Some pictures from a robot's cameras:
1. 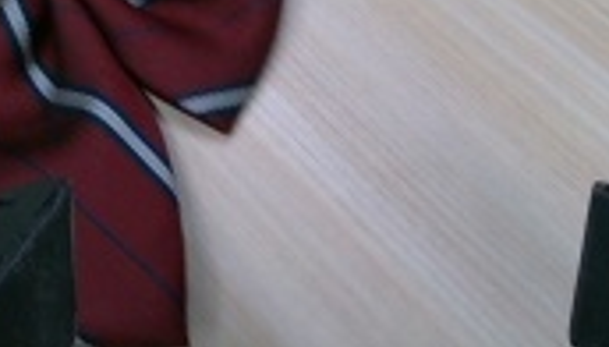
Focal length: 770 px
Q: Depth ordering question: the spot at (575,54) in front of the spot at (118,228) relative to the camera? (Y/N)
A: N
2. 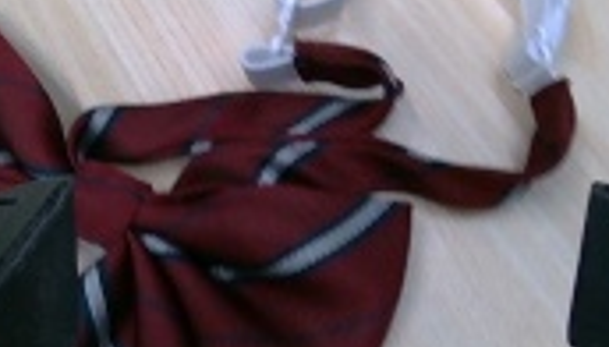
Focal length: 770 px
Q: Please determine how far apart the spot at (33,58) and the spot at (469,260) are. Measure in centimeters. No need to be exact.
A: roughly 11cm
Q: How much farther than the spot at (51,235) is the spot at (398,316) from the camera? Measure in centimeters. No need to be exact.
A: roughly 8cm
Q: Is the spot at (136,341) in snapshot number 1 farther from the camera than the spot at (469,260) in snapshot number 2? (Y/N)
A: N
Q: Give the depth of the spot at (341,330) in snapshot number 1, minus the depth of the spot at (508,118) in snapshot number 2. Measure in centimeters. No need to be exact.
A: -3cm
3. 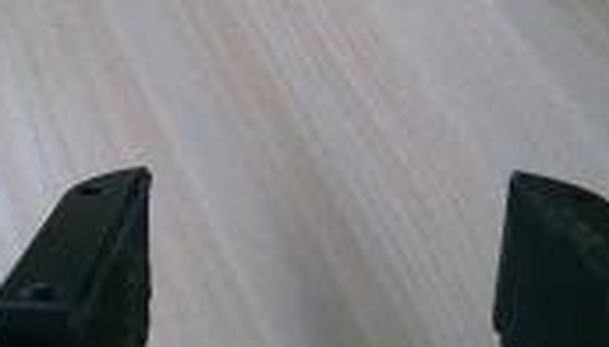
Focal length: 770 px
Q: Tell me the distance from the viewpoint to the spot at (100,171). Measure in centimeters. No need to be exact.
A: roughly 18cm
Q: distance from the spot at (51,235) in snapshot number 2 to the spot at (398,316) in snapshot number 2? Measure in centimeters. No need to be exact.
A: roughly 10cm
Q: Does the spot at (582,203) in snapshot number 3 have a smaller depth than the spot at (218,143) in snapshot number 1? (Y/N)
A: Y
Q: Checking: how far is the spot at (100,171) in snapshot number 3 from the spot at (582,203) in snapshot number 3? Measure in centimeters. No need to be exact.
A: roughly 12cm
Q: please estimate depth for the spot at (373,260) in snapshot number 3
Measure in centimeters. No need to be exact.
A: roughly 17cm
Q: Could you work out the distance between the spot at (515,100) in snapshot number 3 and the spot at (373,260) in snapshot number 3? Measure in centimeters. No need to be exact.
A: roughly 5cm
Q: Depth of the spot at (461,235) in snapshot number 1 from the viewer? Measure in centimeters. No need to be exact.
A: roughly 17cm
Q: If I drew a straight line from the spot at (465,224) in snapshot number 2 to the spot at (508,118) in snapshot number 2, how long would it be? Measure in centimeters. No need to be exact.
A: roughly 3cm
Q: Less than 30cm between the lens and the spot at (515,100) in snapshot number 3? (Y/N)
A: Y
